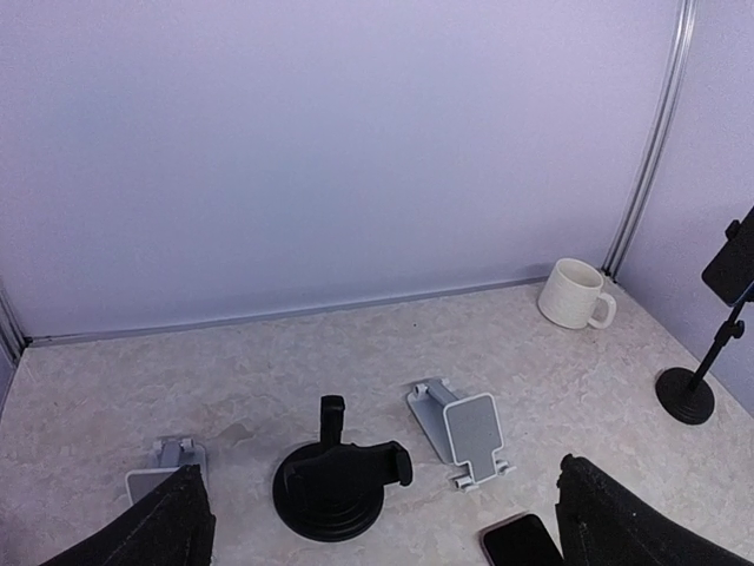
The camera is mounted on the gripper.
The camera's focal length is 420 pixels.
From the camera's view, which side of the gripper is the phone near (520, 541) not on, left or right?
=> left
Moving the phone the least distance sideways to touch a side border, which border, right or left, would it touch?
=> right
